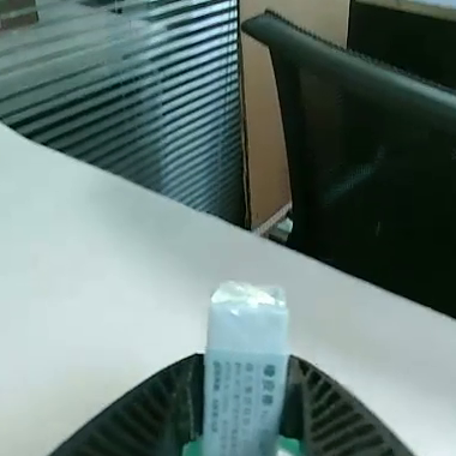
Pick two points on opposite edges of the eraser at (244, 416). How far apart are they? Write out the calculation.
True size ≈ 1.8 cm
Edges: (203, 415), (280, 417)
Size in the image = √((280 − 203)² + (417 − 415)²) = 77 px
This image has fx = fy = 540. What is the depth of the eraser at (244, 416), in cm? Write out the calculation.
Depth = focal length × true size / size in the image = 540 × 1.8 / 77 = 12.6 cm
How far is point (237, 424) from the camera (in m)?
0.127
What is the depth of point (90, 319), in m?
0.437
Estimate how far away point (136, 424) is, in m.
0.104
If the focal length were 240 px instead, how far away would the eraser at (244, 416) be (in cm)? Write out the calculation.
Depth = focal length × true size / size in the image = 240 × 1.8 / 77 = 5.6 cm
